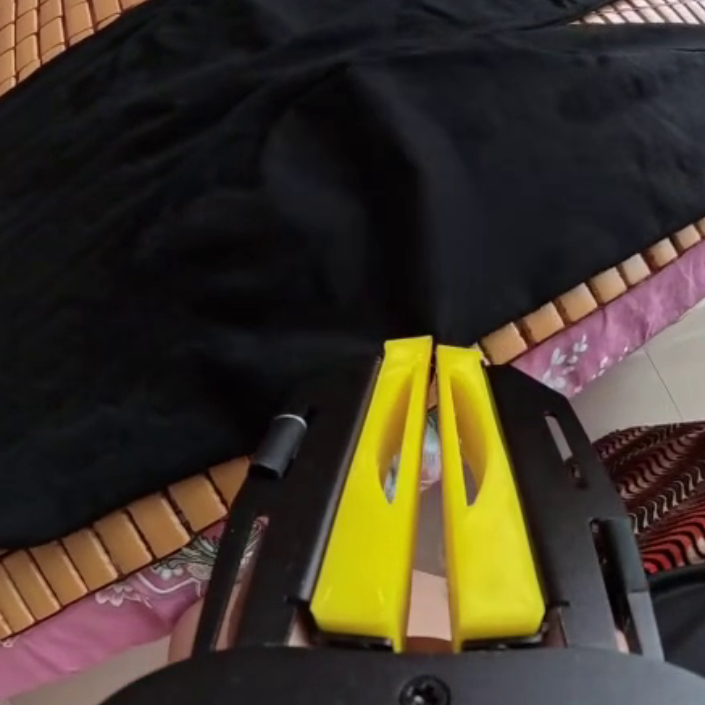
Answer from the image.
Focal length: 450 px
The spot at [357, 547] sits 7 centimetres from the camera.
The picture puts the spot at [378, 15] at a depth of 26 centimetres.
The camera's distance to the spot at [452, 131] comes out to 24 centimetres.
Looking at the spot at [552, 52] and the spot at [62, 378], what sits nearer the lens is the spot at [62, 378].
